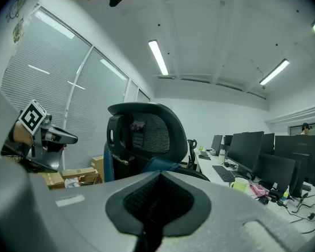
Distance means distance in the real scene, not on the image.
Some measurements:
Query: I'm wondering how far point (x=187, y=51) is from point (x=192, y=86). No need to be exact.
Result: 1.3 metres
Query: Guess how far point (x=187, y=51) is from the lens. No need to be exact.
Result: 1.9 metres
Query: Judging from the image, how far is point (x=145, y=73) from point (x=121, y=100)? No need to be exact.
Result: 1.3 metres
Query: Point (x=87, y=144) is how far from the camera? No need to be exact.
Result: 1.3 metres
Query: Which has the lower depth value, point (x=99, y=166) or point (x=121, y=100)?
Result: point (x=99, y=166)
